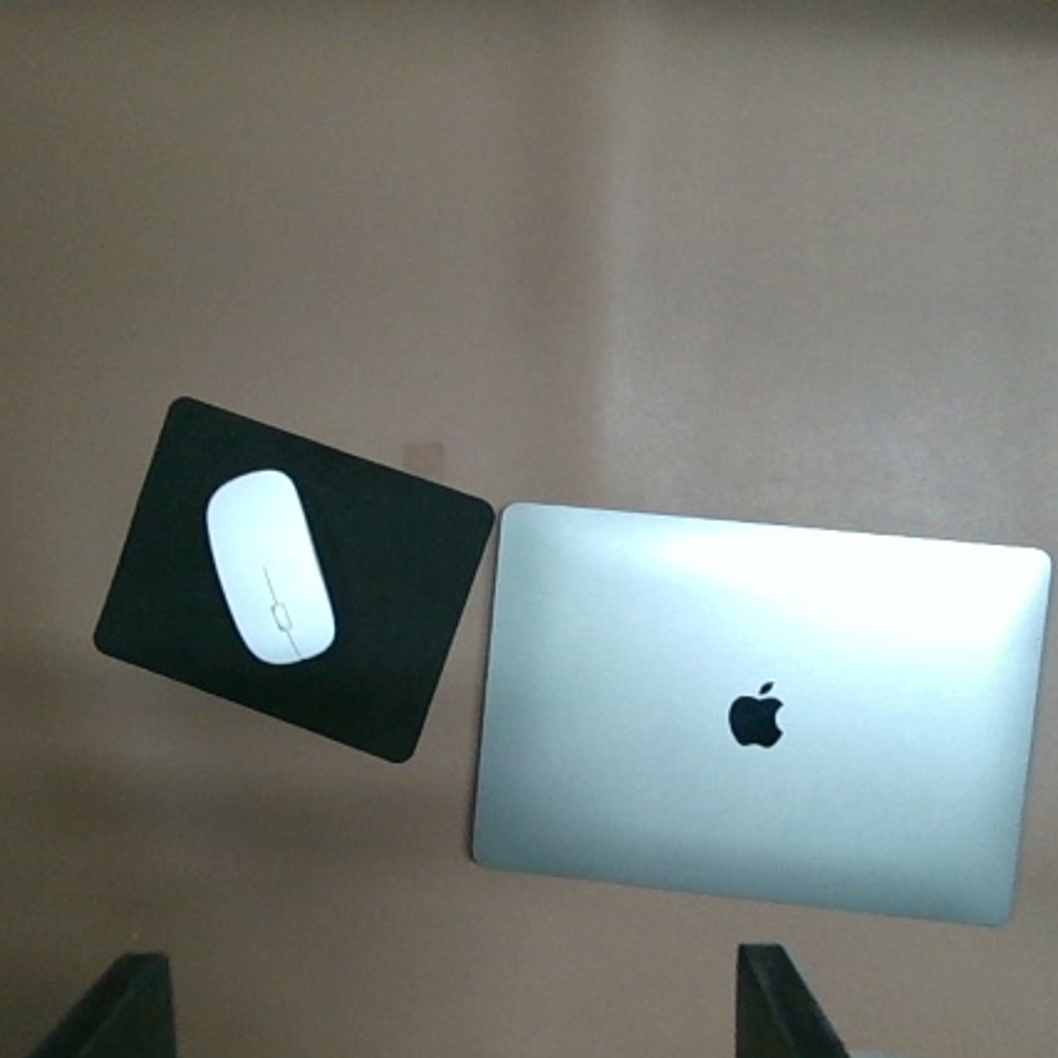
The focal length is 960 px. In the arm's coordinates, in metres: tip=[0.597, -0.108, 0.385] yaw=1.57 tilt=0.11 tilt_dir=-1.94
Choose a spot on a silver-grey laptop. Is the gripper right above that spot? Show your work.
Silver-grey laptop: at (764, 712)
Spot straight below the gripper: (572, 680)
Error right in the image ≈ 0.107 m
Error up in the image ≈ -0.019 m
Image right, in the arm's axes = (cos(yaw), sin(yaw)) = (cos(1.57), sin(1.57)) = (0.001, 1.000)
Image up, in the arm's axes = (-sin(yaw), cos(yaw)) = (-1.000, 0.001)
Move = error right × image right + error up × image up = 0.107 × (0.001, 1.000) + (-0.019) × (-1.000, 0.001) = (0.019, 0.107) m
Target = tip + move = (0.597, -0.108) + (0.019, 0.107) = (0.616, -0.001) m
Distance to move = √(0.019² + 0.107²) = 0.109 m
Lined up (within 0.02 m)? 0.109 ≥ 0.02, so no
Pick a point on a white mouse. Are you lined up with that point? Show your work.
White mouse: at (268, 568)
Spot straight below the gripper: (572, 680)
Error right in the image ≈ -0.170 m
Error up in the image ≈ 0.068 m
Image right, in the arm's axes = (cos(yaw), sin(yaw)) = (cos(1.57), sin(1.57)) = (0.001, 1.000)
Image up, in the arm's axes = (-sin(yaw), cos(yaw)) = (-1.000, 0.001)
Move = error right × image right + error up × image up = -0.170 × (0.001, 1.000) + 0.068 × (-1.000, 0.001) = (-0.068, -0.170) m
Target = tip + move = (0.597, -0.108) + (-0.068, -0.170) = (0.529, -0.278) m
Distance to move = √((-0.068)² + (-0.170)²) = 0.183 m
Lined up (within 0.02 m)? 0.183 ≥ 0.02, so no
